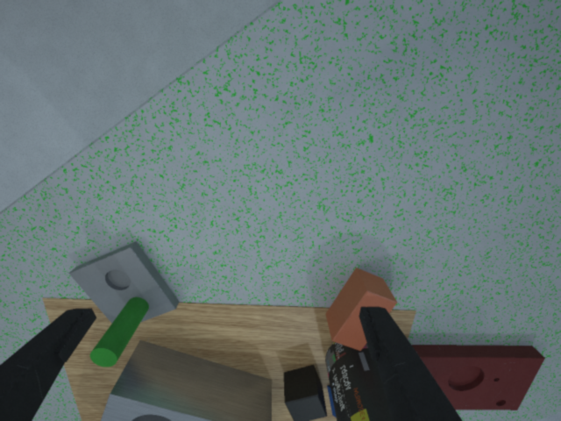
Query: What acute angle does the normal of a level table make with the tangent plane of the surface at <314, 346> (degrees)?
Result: 90
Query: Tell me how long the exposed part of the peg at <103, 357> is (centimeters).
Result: 5.8
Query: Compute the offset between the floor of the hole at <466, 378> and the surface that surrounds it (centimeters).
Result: 0.6
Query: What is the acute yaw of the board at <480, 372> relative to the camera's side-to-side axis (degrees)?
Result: 2
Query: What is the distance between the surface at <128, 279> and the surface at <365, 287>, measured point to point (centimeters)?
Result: 21.8
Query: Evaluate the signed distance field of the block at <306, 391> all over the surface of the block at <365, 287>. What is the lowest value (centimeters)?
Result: 7.0
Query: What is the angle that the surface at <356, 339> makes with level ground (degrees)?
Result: 0
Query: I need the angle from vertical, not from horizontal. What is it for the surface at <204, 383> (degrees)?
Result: 0
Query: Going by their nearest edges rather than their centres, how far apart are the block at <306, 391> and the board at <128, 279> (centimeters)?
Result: 14.6
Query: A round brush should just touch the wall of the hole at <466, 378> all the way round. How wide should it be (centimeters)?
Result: 3.9
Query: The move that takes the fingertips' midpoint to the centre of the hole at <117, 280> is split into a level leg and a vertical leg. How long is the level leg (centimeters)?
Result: 15.2
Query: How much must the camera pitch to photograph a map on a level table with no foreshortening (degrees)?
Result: 22
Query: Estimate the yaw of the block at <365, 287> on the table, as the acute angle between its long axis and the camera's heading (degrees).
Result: 28
